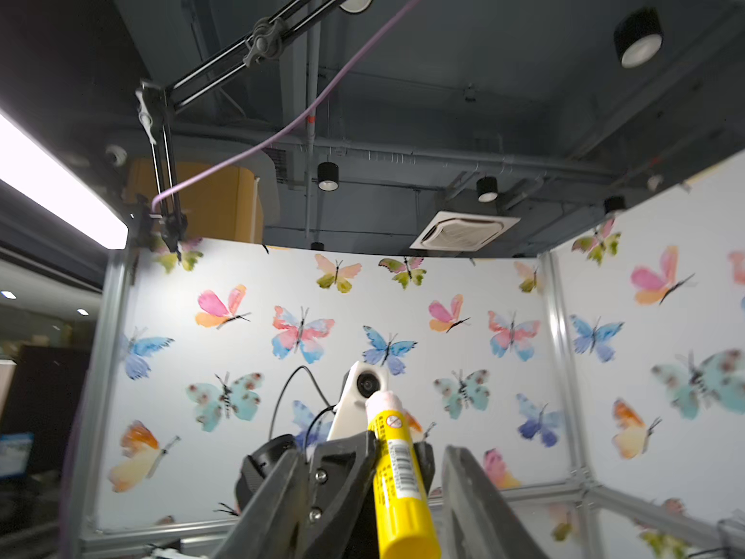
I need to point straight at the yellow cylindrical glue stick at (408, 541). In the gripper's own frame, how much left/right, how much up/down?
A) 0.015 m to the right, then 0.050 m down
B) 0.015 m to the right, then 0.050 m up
A

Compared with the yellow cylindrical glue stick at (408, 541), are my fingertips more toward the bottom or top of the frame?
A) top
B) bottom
A

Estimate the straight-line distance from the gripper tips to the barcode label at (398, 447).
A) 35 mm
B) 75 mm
B

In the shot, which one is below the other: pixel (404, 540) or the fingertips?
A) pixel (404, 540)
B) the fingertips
A

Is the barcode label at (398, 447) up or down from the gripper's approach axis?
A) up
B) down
B

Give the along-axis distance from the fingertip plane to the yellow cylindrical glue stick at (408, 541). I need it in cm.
0.8 cm

